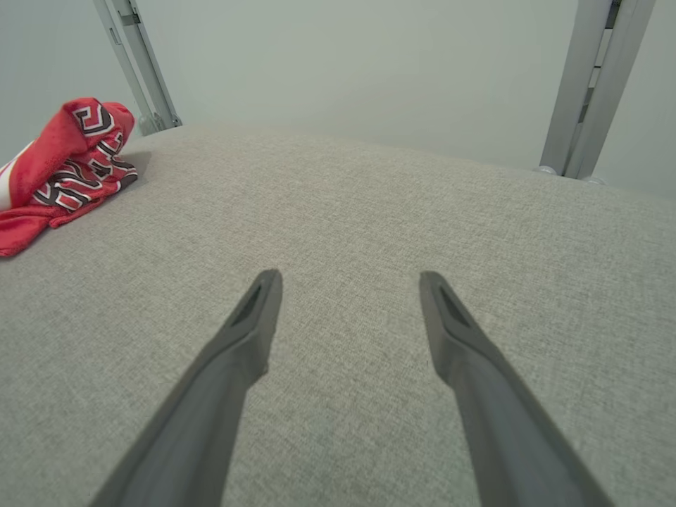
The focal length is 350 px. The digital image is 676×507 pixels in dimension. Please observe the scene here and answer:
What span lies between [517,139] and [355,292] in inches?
19.12

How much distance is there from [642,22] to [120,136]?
0.580 m

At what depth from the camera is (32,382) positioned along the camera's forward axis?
169mm

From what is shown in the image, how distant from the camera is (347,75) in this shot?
635 mm

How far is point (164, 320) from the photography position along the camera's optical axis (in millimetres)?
187

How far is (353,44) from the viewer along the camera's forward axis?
23.46 inches

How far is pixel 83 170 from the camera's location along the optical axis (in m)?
0.294

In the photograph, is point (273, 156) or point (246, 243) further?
point (273, 156)

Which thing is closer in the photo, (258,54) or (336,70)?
(336,70)

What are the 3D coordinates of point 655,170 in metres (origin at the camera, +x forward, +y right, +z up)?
(0.458, 0.430, 0.112)

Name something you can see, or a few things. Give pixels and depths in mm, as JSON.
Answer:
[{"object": "garment", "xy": [28, 184], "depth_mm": 267}]

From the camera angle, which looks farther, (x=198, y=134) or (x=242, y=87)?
(x=242, y=87)

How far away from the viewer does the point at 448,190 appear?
0.266 m

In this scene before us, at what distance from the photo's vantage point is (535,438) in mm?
60

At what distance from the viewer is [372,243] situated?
217 mm

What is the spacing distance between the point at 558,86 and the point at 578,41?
5.5 centimetres

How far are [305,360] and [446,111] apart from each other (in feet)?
1.769

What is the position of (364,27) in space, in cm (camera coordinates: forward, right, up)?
(57.0, 4.4, 37.5)
